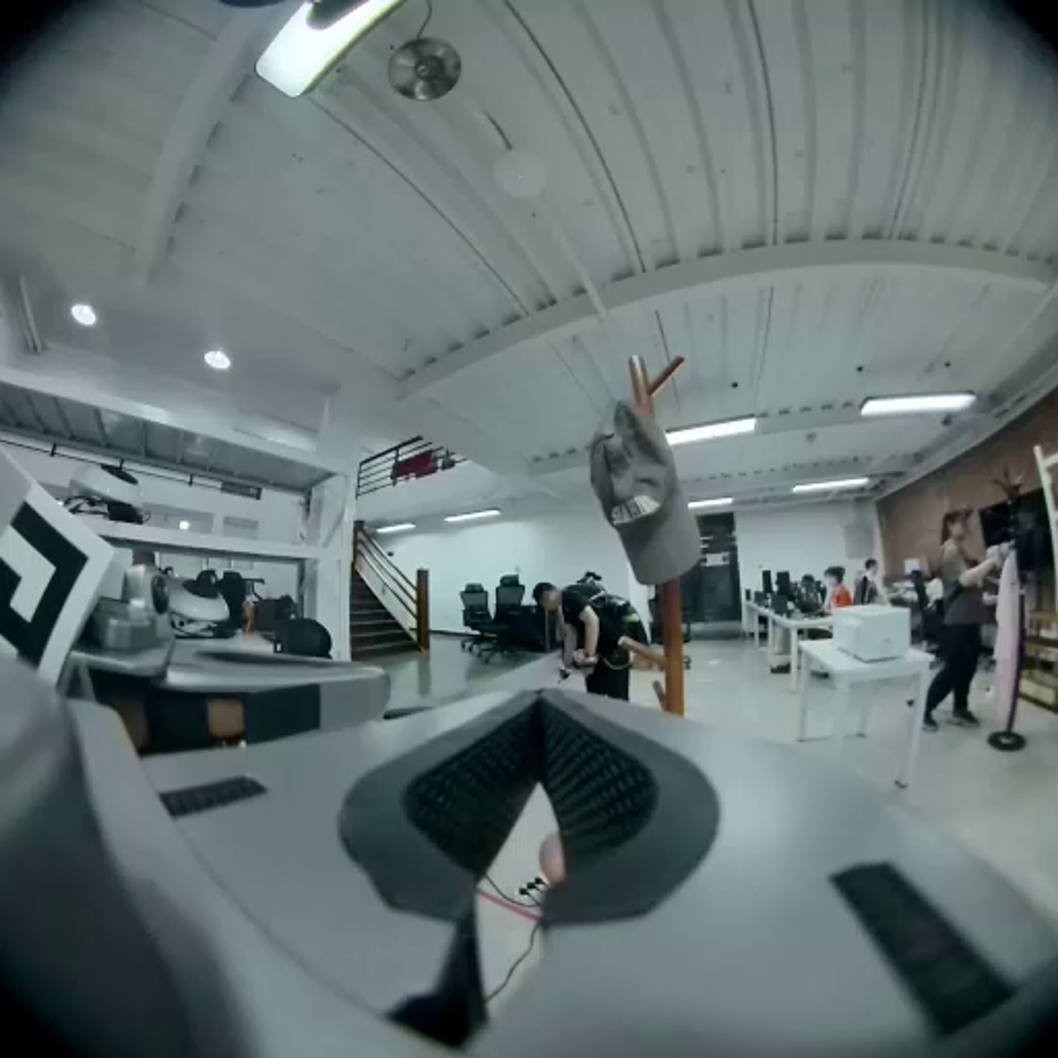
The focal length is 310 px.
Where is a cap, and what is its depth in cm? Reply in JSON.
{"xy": [633, 472], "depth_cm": 42.2}
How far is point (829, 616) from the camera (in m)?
2.372
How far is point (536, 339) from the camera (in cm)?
166.6
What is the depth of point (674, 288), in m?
1.263
